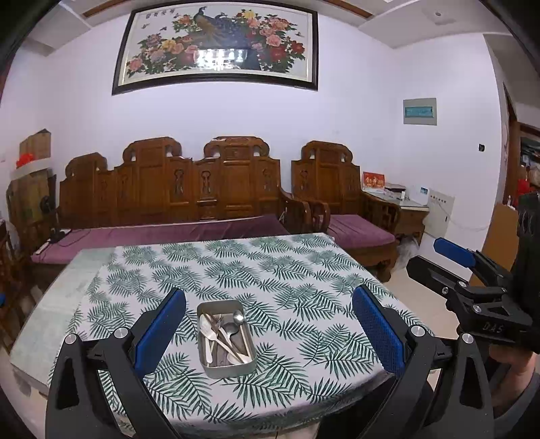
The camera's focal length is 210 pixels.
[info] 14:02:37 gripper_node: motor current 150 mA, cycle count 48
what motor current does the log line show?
the log line shows a motor current of 150 mA.
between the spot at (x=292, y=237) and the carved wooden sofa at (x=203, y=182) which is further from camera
carved wooden sofa at (x=203, y=182)
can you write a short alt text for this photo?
A gripper's black and blue fingers reach toward a tray of utensils on a leaf-patterned tablecloth, with carved wooden seats behind.
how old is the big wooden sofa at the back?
can't tell from a photo
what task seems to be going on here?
probably sorting or picking up utensils
